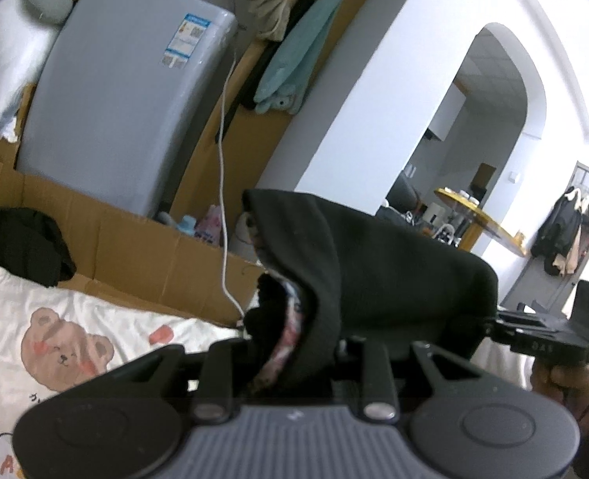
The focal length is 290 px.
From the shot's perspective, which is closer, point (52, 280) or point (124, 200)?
point (52, 280)

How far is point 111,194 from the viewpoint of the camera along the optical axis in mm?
633

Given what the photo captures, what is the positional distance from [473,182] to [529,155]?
1.208m

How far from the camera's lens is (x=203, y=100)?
33.27 inches

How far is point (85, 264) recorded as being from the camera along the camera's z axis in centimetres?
63.0

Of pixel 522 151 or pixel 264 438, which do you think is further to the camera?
pixel 522 151

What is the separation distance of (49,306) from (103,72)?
0.561 m

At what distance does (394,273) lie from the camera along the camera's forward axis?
6.87 inches

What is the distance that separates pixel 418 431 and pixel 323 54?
100.8 cm

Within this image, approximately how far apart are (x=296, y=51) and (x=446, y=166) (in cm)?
316.6

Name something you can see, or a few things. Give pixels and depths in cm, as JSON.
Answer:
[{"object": "bed sheet", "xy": [83, 334], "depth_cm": 46.6}]

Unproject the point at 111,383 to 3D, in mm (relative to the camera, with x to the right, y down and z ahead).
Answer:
(-50, 38, 60)

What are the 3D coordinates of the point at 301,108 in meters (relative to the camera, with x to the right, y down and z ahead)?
(0.022, -0.415, 0.850)

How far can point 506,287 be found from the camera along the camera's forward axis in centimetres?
218.7

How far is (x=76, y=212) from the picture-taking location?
0.578 meters

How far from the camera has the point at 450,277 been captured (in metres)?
0.198

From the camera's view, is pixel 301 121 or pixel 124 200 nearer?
pixel 124 200

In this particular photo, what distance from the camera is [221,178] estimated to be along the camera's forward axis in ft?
2.973
